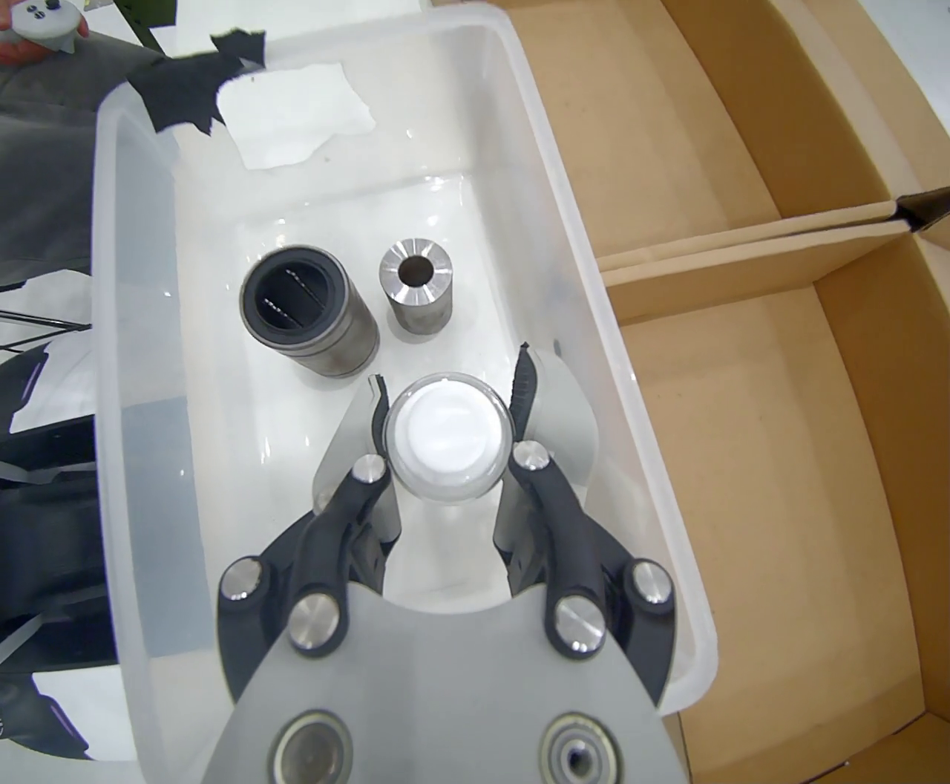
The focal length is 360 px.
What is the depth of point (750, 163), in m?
0.253
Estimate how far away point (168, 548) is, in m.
0.140
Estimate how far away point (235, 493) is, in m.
0.209
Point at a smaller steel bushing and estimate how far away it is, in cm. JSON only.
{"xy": [416, 286], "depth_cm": 19.7}
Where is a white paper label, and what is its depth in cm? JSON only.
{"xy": [297, 112], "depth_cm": 18.3}
